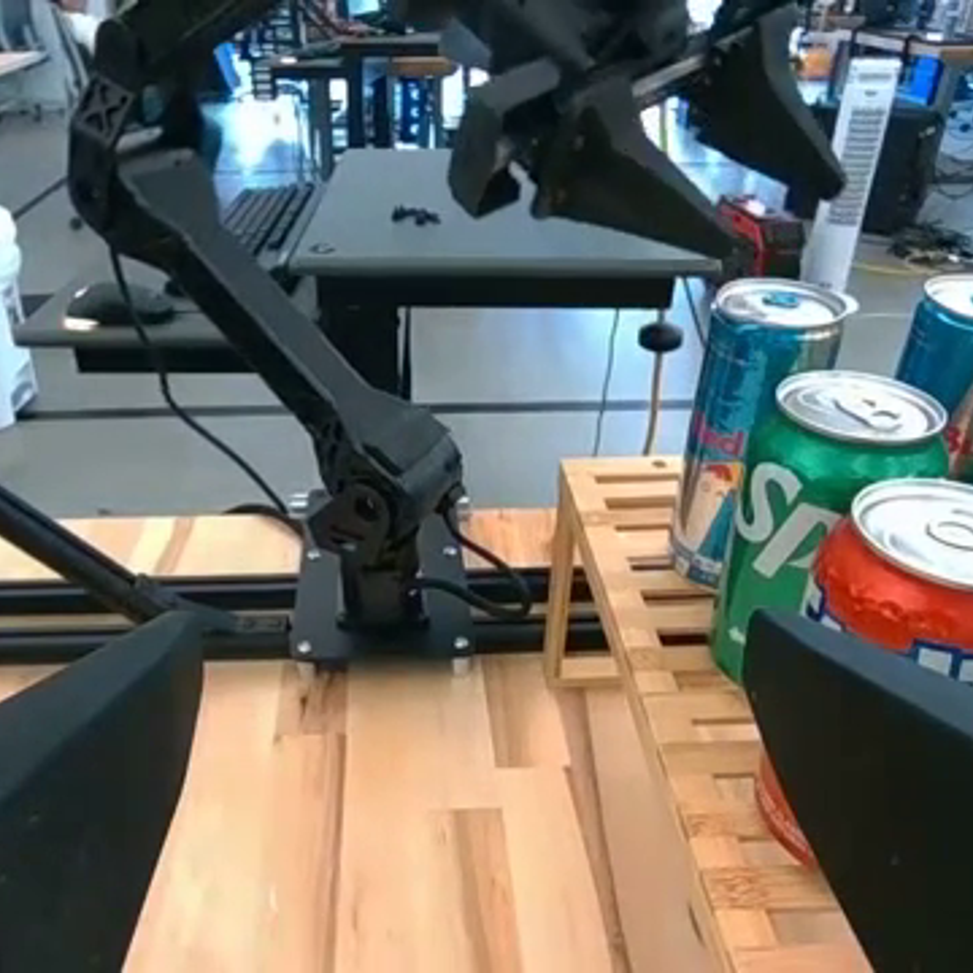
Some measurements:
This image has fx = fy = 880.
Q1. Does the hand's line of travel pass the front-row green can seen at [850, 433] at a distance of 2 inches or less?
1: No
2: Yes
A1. 1

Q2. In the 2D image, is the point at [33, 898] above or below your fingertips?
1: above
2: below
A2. 2

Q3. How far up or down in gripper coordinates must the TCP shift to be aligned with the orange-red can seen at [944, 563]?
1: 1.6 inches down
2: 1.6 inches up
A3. 1

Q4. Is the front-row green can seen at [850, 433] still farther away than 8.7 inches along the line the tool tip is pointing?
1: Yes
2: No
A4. 2

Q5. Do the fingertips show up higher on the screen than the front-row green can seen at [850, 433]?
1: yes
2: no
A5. 2

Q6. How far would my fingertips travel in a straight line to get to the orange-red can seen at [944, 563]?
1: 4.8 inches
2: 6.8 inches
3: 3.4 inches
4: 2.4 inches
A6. 2

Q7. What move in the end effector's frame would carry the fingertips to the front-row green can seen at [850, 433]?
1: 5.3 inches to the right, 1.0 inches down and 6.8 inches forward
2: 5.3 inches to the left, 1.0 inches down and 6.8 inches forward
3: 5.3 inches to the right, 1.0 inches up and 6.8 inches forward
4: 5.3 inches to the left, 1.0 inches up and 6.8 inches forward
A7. 1

